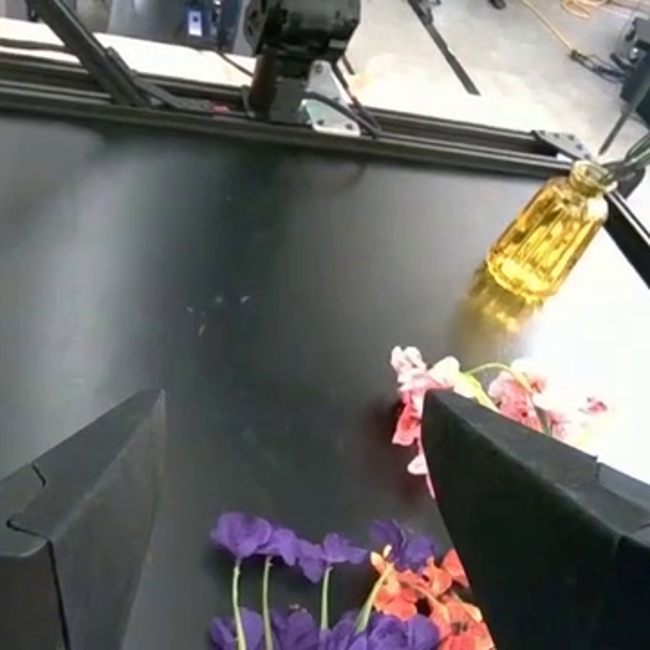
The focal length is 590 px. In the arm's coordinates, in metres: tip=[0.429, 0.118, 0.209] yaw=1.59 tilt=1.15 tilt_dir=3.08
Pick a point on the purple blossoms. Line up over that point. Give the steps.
Purple blossoms: at (286, 544)
Spot straight below the gripper: below the picture
Error right in the picture ≈ 0.037 m
Error up in the picture ≈ 0.059 m
Picture right, in the arm's axes = (cos(yaw), sin(yaw)) = (cos(1.59), sin(1.59)) = (-0.019, 1.000)
Picture up, in the arm's axes = (-sin(yaw), cos(yaw)) = (-1.000, -0.019)
Move = error right × picture right + error up × picture up = 0.037 × (-0.019, 1.000) + 0.059 × (-1.000, -0.019) = (-0.060, 0.036) m
Target = tip + move = (0.429, 0.118) + (-0.060, 0.036) = (0.369, 0.154) m
Distance to move = √((-0.060)² + 0.036²) = 0.070 m
Already lined up (within 0.02 m)? 0.070 ≥ 0.02, so no
